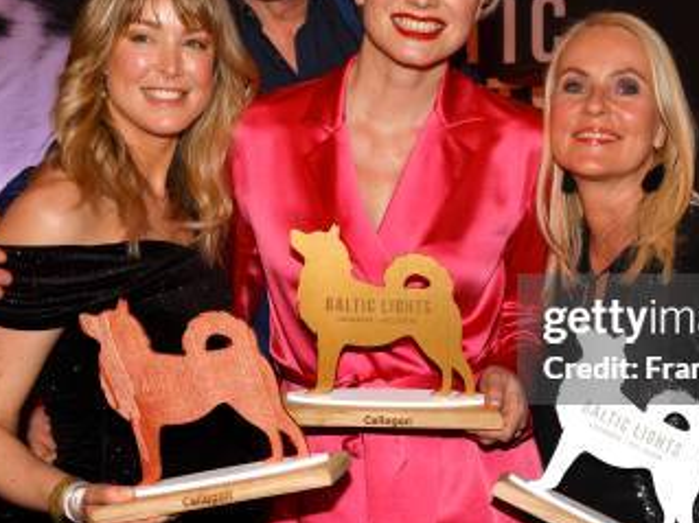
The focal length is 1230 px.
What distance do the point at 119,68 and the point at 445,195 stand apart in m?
0.59

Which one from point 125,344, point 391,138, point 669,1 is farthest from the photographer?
point 669,1

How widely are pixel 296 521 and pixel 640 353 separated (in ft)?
2.12

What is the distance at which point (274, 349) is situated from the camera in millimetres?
2213

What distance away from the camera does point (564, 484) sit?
200 centimetres

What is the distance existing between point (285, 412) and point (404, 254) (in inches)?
13.9

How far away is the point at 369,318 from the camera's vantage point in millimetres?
1979

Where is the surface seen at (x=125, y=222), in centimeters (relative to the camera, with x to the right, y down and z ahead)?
(-36, -6, 200)

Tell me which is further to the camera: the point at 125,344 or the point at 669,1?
the point at 669,1

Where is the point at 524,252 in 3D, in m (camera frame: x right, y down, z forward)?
(0.31, -0.02, 2.15)

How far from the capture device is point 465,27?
2097mm

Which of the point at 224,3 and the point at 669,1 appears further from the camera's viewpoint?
the point at 669,1

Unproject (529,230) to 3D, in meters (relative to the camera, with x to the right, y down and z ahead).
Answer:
(0.31, -0.05, 2.14)

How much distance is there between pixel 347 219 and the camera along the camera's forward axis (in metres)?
2.12

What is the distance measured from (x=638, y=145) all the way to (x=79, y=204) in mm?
913

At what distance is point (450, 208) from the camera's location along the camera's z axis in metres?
2.11

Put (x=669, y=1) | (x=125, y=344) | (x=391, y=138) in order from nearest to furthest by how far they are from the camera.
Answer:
(x=125, y=344)
(x=391, y=138)
(x=669, y=1)

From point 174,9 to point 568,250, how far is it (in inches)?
30.7

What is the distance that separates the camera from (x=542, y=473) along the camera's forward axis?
210 cm

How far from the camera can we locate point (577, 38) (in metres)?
2.04

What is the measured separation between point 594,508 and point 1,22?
6.21 m

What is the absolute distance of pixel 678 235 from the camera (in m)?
1.97
